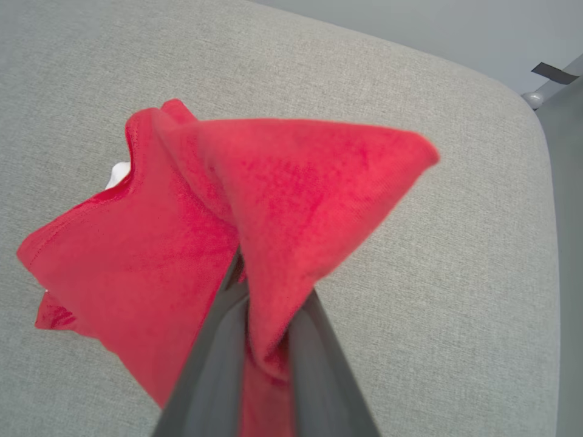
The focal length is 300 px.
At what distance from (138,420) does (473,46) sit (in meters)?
0.659

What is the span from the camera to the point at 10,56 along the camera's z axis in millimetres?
244

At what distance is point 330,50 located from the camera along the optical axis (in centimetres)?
33.1

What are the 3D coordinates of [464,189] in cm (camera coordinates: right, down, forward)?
(16.3, -2.8, 30.4)

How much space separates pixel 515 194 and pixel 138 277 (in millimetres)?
355

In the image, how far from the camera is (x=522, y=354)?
0.270 m

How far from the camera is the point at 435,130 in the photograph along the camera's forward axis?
1.043 ft

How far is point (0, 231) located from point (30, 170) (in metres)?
0.054

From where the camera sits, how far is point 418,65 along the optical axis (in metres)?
0.355

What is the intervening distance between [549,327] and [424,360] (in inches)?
5.14

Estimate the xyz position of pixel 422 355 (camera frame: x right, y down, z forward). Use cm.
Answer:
(10.2, 10.9, 24.8)

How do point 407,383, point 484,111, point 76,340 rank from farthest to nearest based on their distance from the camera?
1. point 484,111
2. point 407,383
3. point 76,340

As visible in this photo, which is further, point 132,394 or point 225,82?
point 225,82

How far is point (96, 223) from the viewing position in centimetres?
15.3

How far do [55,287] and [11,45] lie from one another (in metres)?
0.273

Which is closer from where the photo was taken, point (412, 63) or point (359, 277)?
point (359, 277)

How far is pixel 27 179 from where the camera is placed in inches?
8.49

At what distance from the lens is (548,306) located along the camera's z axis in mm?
290

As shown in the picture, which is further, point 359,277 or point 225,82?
point 225,82

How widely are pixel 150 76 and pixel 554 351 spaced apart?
1.448ft

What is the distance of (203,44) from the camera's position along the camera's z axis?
0.295 m

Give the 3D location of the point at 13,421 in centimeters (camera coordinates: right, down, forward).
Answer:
(-19.9, 14.8, 18.3)

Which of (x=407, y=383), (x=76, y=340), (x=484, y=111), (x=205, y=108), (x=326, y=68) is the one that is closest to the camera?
(x=76, y=340)
